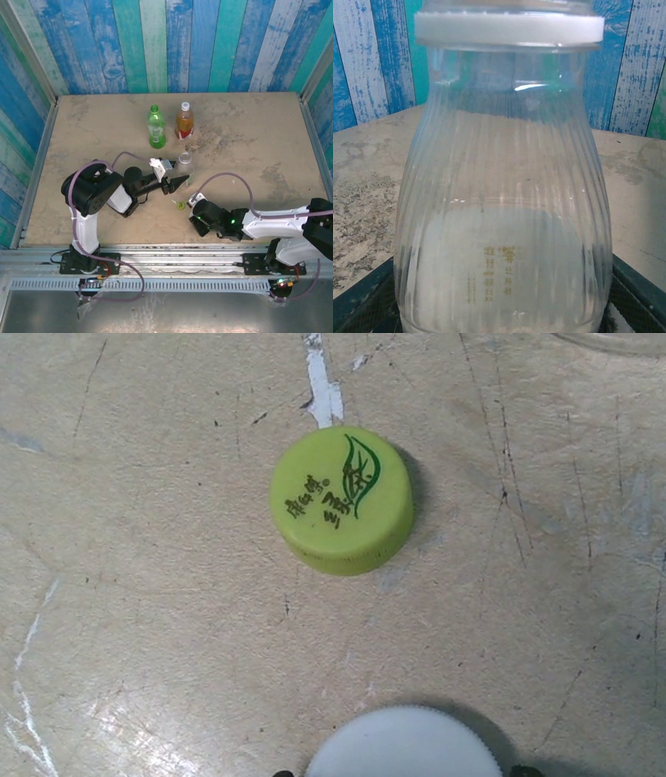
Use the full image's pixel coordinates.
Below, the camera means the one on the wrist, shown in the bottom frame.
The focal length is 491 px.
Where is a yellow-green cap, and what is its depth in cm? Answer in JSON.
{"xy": [341, 499], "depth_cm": 10.0}
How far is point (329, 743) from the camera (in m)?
0.092
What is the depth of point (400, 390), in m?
0.115
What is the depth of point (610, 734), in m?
0.099
